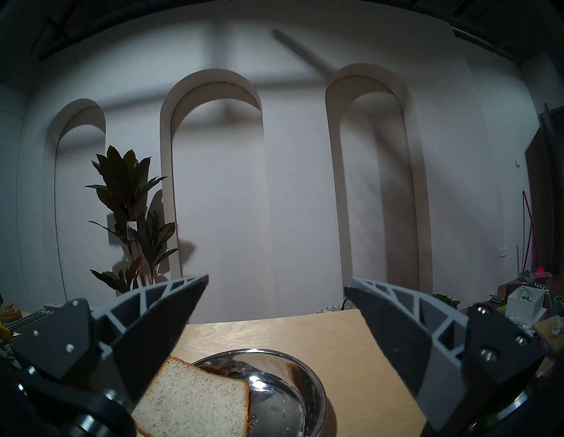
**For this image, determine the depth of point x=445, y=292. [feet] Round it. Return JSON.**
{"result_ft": 5}

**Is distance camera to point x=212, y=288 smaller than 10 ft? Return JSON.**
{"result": true}

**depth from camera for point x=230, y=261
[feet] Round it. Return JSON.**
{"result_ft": 6}

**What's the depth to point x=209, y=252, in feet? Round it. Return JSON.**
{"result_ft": 6}

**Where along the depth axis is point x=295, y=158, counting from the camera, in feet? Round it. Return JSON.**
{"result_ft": 5}

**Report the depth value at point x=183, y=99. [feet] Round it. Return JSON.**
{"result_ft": 6}

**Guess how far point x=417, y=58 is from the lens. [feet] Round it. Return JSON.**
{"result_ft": 5}

